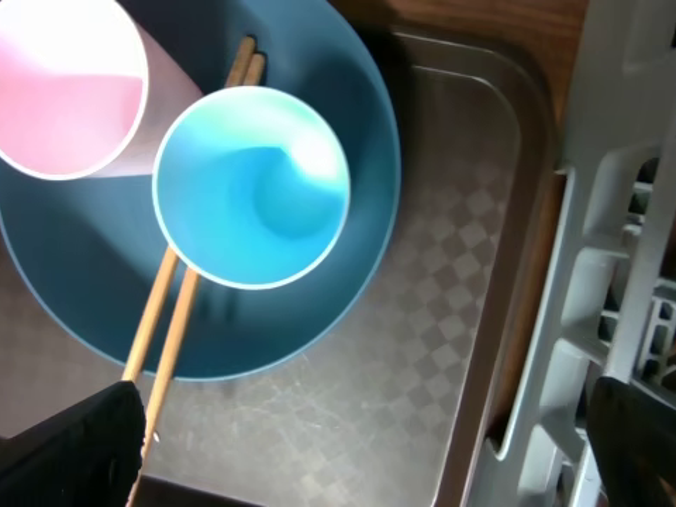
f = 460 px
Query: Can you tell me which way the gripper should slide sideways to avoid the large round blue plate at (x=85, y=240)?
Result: right
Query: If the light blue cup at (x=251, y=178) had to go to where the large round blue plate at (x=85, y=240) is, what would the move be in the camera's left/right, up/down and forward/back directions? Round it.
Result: left: 0.10m, then down: 0.03m, then forward: 0.01m
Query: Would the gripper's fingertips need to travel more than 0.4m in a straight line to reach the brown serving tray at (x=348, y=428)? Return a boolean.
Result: false
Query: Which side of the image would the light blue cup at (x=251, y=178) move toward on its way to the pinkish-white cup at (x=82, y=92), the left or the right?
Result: left
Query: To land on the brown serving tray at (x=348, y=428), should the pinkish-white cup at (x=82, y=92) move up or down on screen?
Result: down
